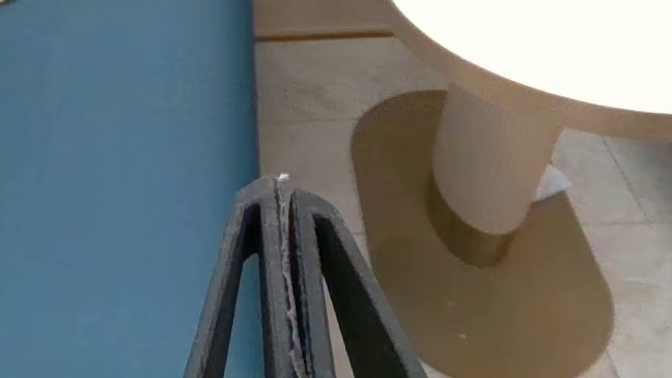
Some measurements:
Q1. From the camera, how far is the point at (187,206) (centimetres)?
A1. It's 70.5 cm away.

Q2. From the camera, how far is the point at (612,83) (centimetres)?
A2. It's 40.7 cm away.

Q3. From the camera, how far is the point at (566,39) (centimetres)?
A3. It's 43.4 cm away.

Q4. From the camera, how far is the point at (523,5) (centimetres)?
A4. It's 45.7 cm away.

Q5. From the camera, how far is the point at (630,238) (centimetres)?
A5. It's 136.9 cm away.

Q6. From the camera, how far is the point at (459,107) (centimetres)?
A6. It's 113.3 cm away.

